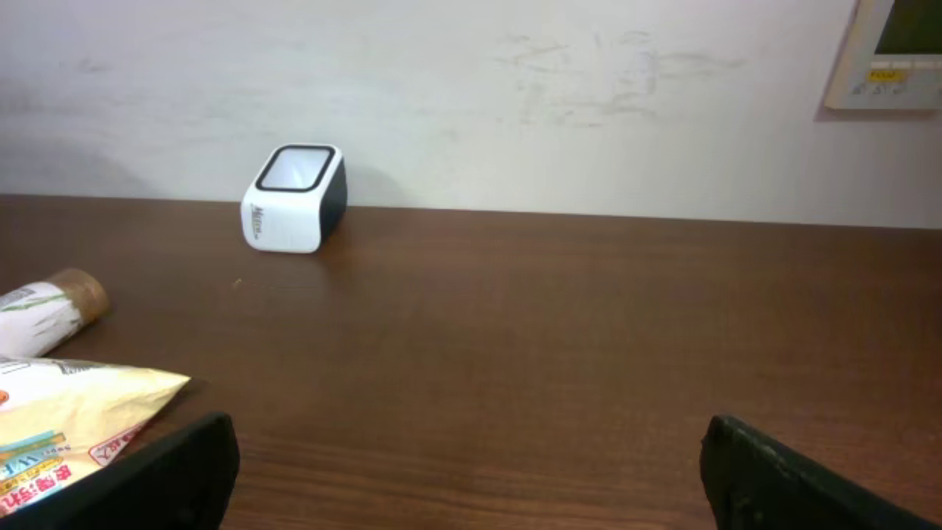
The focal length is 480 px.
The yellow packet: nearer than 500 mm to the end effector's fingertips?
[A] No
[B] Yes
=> [B] Yes
